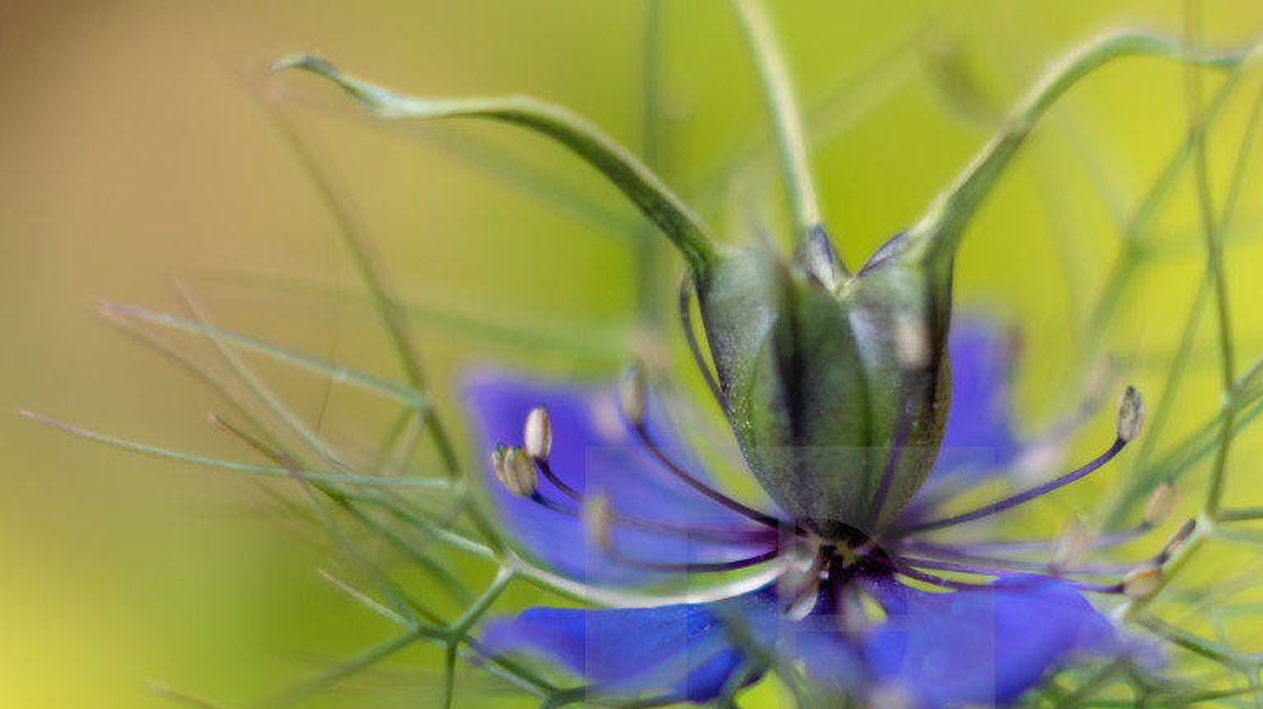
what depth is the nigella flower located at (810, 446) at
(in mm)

The depth is 133 mm.

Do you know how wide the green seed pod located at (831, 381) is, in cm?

My estimate is 1.1 cm.

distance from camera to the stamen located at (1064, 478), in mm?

The depth is 139 mm.

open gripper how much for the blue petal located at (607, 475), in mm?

I'd say 10 mm.

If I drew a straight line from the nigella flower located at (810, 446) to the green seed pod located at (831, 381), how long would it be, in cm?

It's about 0.4 cm.

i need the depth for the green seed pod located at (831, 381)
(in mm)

Around 131 mm.

